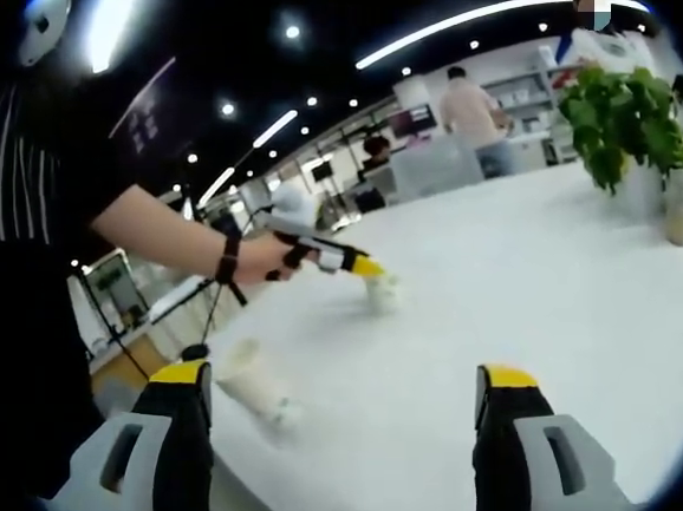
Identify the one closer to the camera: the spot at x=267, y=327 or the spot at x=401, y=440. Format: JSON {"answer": "spot at x=401, y=440"}
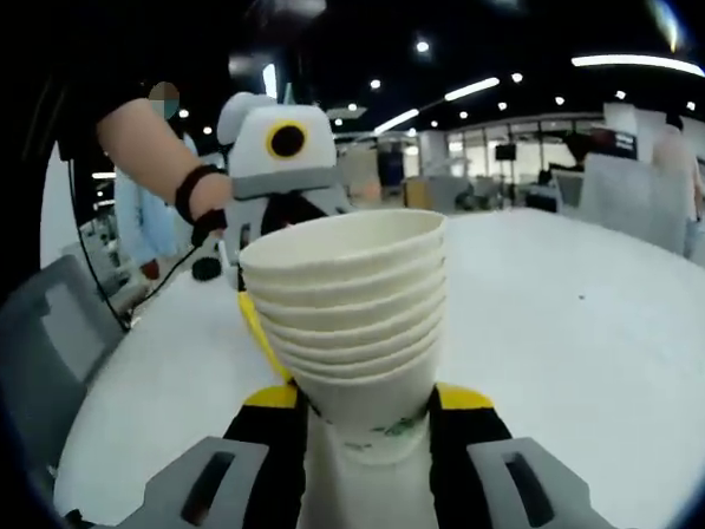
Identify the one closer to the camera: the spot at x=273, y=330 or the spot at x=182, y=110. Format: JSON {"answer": "spot at x=273, y=330"}
